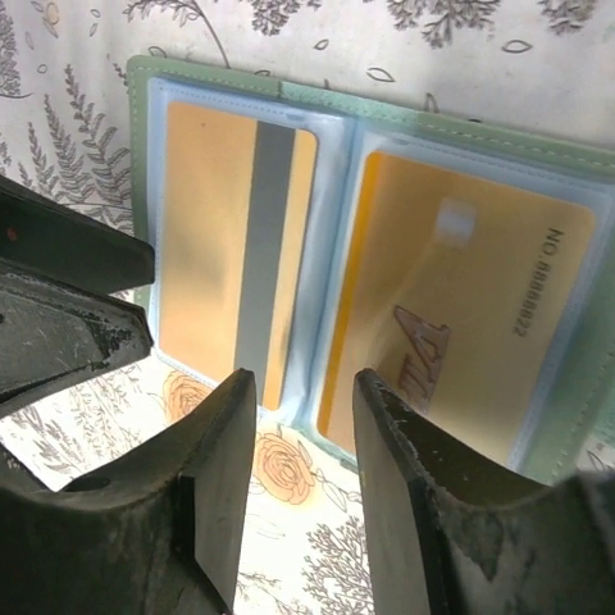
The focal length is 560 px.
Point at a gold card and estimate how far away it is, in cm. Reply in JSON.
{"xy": [469, 246], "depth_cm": 12.3}
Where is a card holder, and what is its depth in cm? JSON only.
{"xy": [431, 249], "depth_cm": 12.9}
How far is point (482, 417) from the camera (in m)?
0.132
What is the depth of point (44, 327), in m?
0.136
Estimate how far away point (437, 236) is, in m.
0.127
